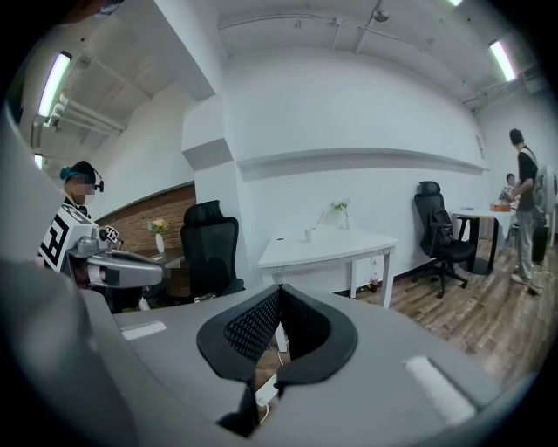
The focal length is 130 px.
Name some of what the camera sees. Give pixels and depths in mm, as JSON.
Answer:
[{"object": "plant", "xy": [342, 205], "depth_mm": 1060}]

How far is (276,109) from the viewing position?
0.98 metres

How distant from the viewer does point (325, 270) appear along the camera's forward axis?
1.24 m

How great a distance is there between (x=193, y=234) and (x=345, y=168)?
1.47 meters

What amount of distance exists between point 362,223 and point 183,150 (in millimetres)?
1749

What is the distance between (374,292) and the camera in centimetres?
118.9

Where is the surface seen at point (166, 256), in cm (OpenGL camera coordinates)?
(-110.3, -34.2, -103.2)

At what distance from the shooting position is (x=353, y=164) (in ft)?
3.76

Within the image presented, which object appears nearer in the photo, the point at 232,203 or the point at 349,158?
the point at 232,203

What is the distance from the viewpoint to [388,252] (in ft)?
2.06

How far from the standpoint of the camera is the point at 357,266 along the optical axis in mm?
1190

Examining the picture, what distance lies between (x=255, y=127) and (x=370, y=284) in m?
1.97

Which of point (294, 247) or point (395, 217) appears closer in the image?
point (294, 247)

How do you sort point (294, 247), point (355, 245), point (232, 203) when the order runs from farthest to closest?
point (232, 203), point (294, 247), point (355, 245)

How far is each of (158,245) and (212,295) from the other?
93.6cm

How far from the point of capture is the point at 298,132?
1.00 metres

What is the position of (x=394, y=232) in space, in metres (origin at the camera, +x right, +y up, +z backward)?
(1.245, -0.125, -1.165)

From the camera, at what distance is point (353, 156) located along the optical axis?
114.1 cm
